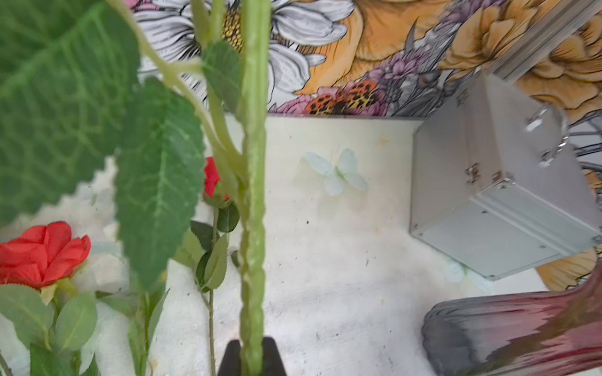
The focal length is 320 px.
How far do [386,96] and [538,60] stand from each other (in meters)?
0.278

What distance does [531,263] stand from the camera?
0.523 metres

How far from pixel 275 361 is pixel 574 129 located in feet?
2.461

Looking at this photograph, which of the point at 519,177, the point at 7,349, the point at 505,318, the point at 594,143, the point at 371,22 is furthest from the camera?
the point at 594,143

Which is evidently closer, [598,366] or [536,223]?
[598,366]

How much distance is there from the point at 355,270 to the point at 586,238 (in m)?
0.291

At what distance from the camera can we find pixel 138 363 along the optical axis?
0.957 ft

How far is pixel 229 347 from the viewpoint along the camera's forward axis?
89 mm

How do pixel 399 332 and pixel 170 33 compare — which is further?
pixel 399 332

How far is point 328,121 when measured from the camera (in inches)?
23.96

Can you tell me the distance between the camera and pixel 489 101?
528 mm

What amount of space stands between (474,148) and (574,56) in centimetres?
30.3

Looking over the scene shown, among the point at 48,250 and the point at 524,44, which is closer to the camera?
the point at 48,250

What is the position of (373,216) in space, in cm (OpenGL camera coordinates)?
(11.1, -4.3, -53.7)

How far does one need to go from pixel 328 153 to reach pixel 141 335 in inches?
15.39

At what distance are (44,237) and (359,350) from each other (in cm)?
36.9

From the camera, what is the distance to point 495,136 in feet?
1.569

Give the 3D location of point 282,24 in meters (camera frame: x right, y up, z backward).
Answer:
(-0.028, 0.210, -0.428)

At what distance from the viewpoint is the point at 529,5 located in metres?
0.592

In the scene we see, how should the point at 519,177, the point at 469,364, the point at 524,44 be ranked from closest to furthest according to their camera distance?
the point at 469,364
the point at 519,177
the point at 524,44

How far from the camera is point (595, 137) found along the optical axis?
61.9 cm

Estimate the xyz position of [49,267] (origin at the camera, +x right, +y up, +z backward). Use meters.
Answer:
(-0.229, -0.068, -0.259)

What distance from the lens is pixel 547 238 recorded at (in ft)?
1.577
